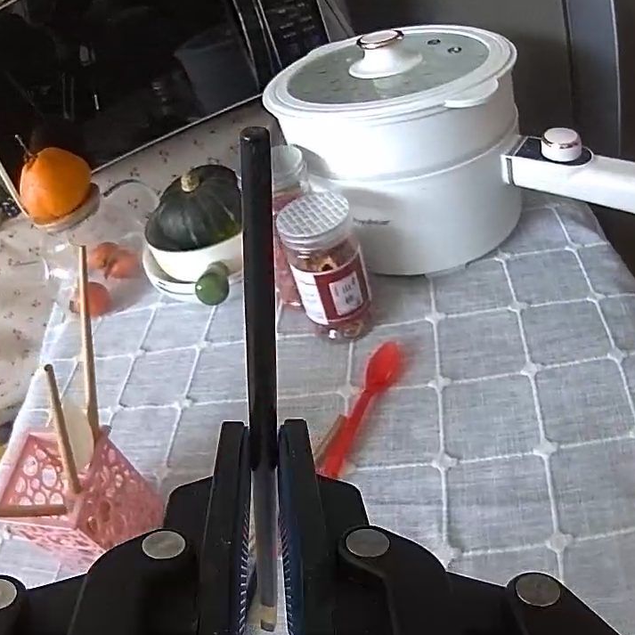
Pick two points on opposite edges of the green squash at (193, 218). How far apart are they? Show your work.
Real size ≈ 7.7 cm
Edges: (185, 171), (198, 248)
Size in the image = √((198 − 185)² + (248 − 171)²) = 78 px
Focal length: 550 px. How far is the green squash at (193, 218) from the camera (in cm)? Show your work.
Distance from the camera = focal length × real size / size in the image = 550 × 7.7 / 78 = 54.3 cm
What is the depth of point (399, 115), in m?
0.38
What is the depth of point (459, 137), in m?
0.39
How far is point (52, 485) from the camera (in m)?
0.36
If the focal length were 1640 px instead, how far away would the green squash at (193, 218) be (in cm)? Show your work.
Distance from the camera = focal length × real size / size in the image = 1640 × 7.7 / 78 = 161.9 cm
